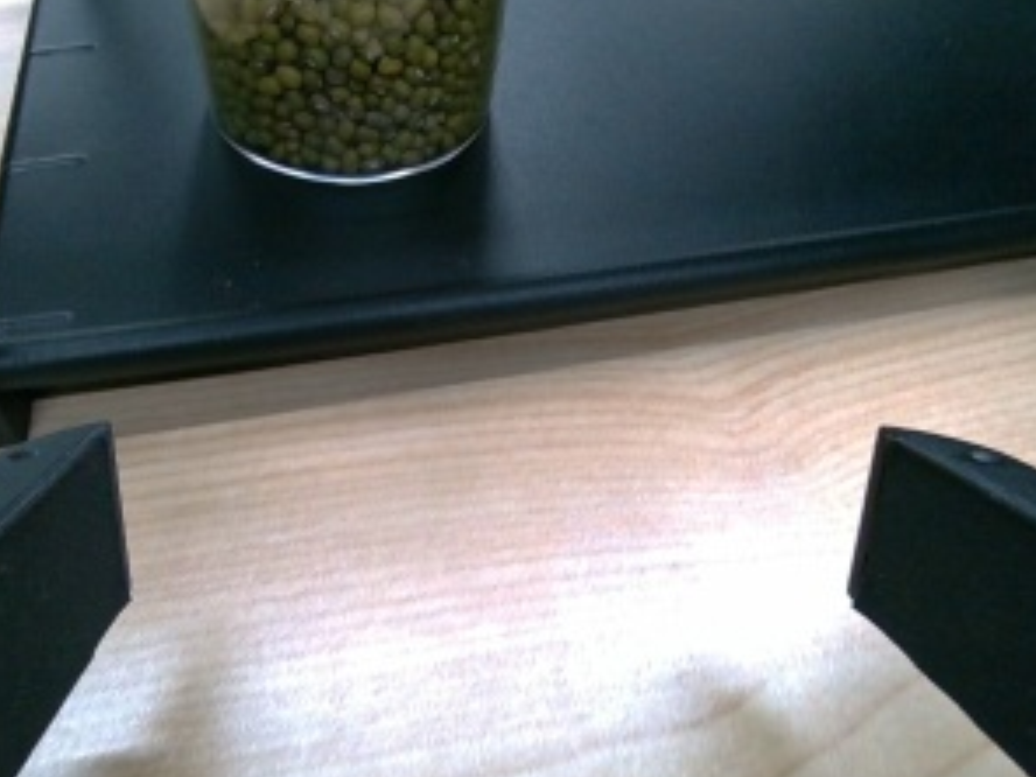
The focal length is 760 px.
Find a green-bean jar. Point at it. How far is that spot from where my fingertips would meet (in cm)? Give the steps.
Where the fingertips would meet: at (481, 453), depth ≈ 11.4 cm
Green-bean jar: at (348, 61), depth ≈ 13.8 cm
Ahead = object depth − fingertip depth = 13.8 − 11.4 = 2.4 cm
Right of the fingertips ≈ -2.2 cm
Down from the fingertips ≈ -7.0 cm
Total distance = √(ahead² + right² + down²) = √(2.4² + (-2.2)² + (-7.0)²) = 7.7 cm
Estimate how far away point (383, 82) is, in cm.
14.2
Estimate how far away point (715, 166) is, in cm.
16.5
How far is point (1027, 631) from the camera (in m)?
0.070
